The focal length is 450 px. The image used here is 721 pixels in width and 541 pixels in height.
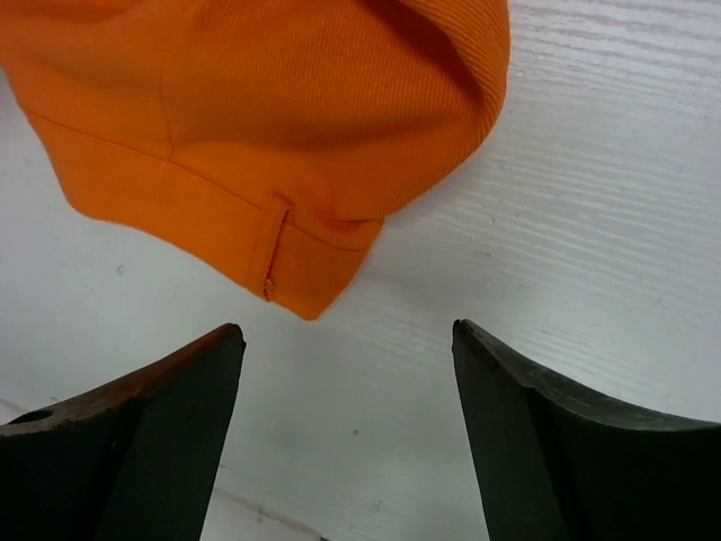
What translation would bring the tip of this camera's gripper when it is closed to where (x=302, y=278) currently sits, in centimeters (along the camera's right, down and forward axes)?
(-2.1, -1.7, 4.4)

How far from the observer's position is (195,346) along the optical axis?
11.9 cm

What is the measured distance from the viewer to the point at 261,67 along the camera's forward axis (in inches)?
5.34

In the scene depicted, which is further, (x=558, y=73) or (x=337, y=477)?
(x=337, y=477)

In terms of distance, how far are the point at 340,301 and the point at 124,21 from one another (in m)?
0.130

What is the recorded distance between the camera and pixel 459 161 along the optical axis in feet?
0.451

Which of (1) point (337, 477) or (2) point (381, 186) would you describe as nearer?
(2) point (381, 186)

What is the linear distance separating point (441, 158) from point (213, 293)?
13.6 centimetres

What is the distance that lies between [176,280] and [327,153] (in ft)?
0.370

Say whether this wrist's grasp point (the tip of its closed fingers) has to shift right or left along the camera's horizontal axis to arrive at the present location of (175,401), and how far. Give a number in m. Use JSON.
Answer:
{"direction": "left", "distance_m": 0.035}

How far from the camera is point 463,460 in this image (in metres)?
0.208

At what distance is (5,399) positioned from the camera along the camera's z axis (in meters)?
0.283

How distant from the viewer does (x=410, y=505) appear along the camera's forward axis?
0.223m

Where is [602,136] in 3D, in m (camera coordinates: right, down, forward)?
(0.087, -0.050, 0.160)

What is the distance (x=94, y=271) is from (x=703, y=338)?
28.6 centimetres

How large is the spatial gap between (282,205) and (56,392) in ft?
0.673

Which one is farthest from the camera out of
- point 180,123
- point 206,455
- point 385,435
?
point 385,435

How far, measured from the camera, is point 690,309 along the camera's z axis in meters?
0.168

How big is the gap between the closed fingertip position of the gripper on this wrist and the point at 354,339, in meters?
0.059

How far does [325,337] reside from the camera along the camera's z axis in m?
0.210

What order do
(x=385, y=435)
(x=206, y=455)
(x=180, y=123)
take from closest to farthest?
(x=206, y=455) < (x=180, y=123) < (x=385, y=435)

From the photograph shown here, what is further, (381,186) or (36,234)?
(36,234)

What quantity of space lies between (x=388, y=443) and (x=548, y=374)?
138 millimetres

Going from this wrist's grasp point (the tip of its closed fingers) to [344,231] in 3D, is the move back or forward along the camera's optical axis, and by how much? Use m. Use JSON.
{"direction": "forward", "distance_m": 0.027}

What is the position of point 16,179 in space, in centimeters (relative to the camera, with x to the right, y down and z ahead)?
(-18.6, -5.0, 23.6)

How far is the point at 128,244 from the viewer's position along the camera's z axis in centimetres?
22.7

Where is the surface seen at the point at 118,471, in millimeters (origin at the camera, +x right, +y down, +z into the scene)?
(-41, 34, 75)
